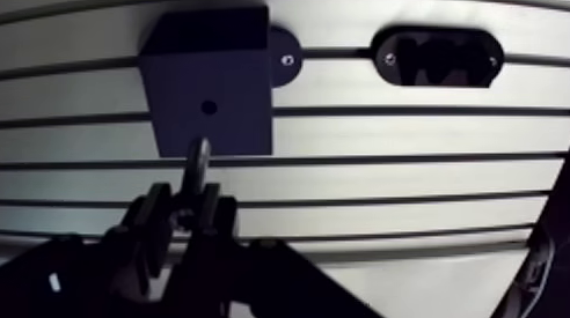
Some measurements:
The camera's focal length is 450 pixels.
Input: The spot at (555, 264) and the spot at (542, 317): distance?
a. 0.275 m
b. 0.173 m
c. 0.696 m
d. 0.437 m
Output: c.
Input: The spot at (93, 196): less than 0.86 m from camera?
a. No
b. Yes
Output: b.
Input: Estimate the true distance between the spot at (392, 120) and the spot at (416, 219).
a. 0.124 m
b. 0.058 m
Output: a.
Input: Give me the range from the camera to the spot at (68, 45).
a. 0.094 m
b. 0.052 m
c. 0.303 m
d. 0.169 m
Output: c.
Input: With the spot at (416, 219) as zero, what's the depth of the spot at (555, 264)?
a. 1.714 m
b. 6.381 m
c. 12.315 m
d. 3.307 m
Output: a.
Input: How far is the spot at (37, 150) from me, looking through this camera?
a. 0.365 m
b. 0.660 m
c. 1.195 m
d. 0.202 m
Output: a.
Input: Give me the range from the camera to the spot at (392, 120).
a. 0.495 m
b. 0.352 m
c. 0.697 m
Output: b.
Input: Give an estimate of the distance between the spot at (93, 196) and the spot at (37, 150).
a. 0.071 m
b. 0.110 m
Output: a.
